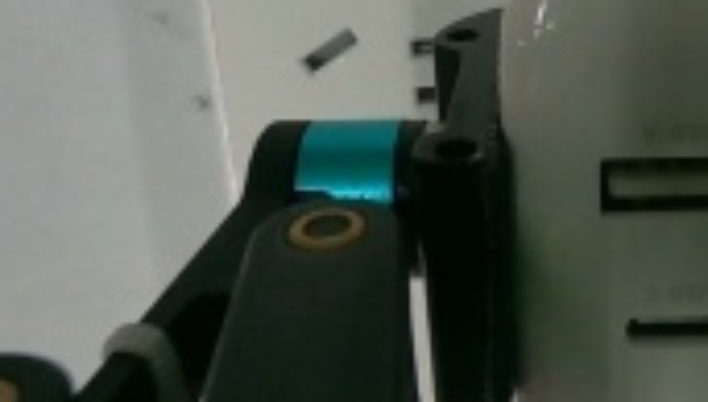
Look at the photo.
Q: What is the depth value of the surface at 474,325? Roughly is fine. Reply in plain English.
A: It's about 9 centimeters away.
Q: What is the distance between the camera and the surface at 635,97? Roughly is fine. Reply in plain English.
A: It's 8 centimeters away.
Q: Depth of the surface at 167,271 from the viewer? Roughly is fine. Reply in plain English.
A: The camera is 17 centimeters from the surface at 167,271.
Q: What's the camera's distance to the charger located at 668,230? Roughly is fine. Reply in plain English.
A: Roughly 8 centimeters.
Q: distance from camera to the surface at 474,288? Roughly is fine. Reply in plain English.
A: It's 9 centimeters away.
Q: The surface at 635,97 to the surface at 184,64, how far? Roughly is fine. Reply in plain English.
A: Somewhere around 9 centimeters.
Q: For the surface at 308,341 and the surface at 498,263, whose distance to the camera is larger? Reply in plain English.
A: The surface at 498,263 is deeper.
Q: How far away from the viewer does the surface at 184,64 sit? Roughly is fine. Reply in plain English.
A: Depth: 15 centimeters.
